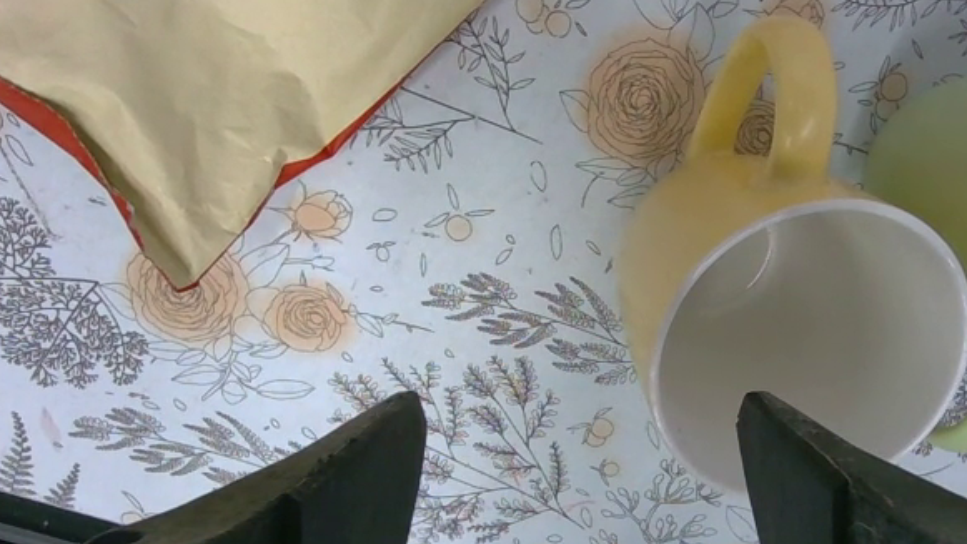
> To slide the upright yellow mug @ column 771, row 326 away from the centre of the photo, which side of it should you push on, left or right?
Left
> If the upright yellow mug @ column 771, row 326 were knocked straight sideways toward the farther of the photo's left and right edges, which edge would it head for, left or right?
Left
